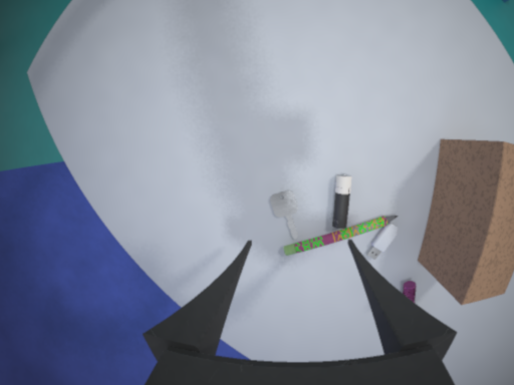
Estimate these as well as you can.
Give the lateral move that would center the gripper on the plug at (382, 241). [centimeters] 8.6 centimeters to the right
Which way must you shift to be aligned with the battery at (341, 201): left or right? Right
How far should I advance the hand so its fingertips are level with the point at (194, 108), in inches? About 2.5 inches
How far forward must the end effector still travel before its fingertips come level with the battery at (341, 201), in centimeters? About 5.0 centimeters
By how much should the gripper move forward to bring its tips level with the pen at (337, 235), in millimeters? About 53 millimeters
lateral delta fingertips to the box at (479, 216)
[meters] 0.147 meters to the right
